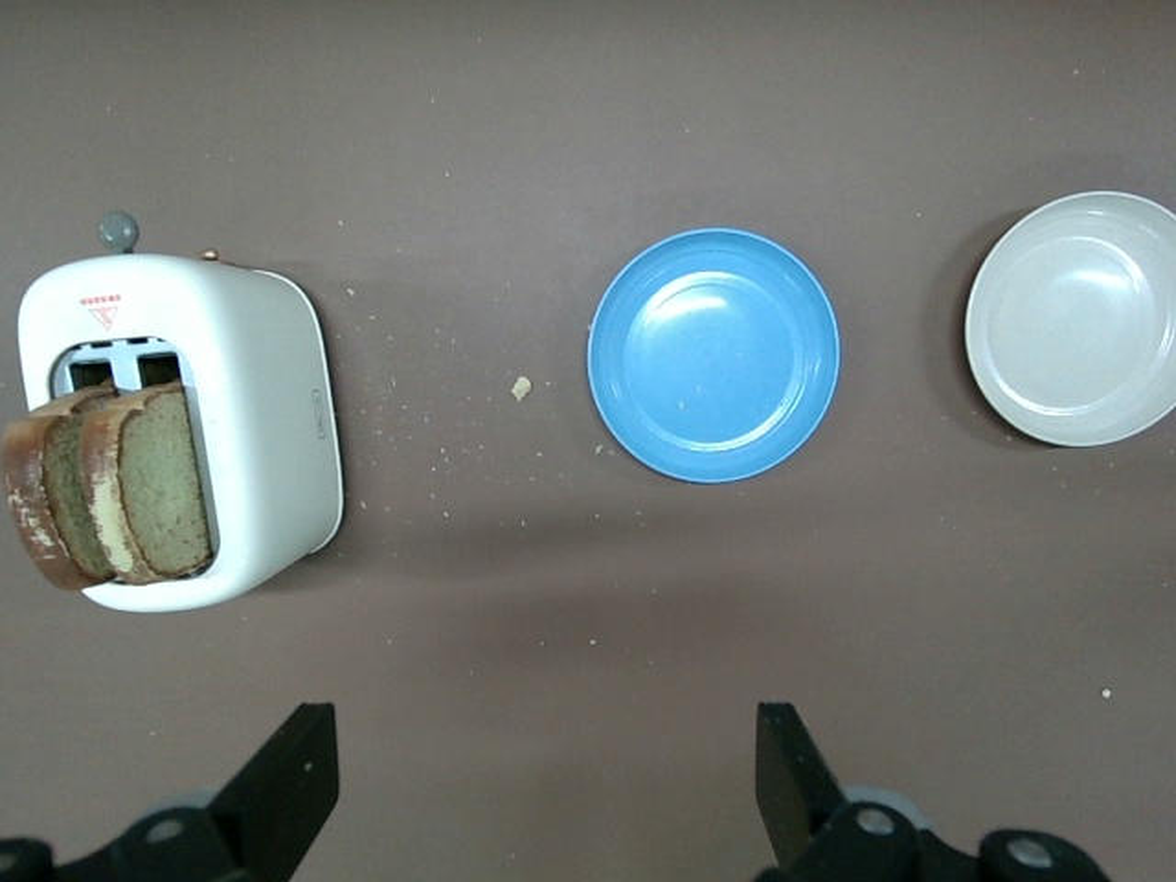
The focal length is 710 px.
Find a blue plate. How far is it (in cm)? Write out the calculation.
Location: (715, 355)
Endpoints: (622, 446), (804, 264)
Size in pixels = √((804 - 622)² + (446 - 264)²) = 257 px
Actual size ≈ 20.0 cm
Distance from the camera = focal length × actual size / size in pixels = 710 × 20.0 / 257 = 55.3 cm
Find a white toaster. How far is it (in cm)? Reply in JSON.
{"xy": [278, 423], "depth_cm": 47.8}
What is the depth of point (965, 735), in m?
0.63
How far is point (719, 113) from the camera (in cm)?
56.0
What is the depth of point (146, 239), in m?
0.57
